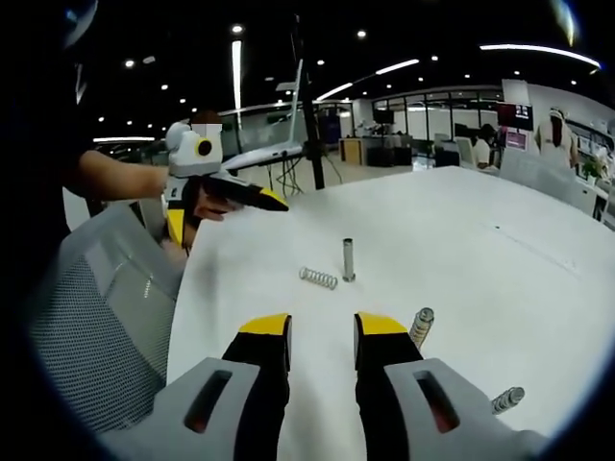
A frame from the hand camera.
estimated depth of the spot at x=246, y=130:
501.9 centimeters
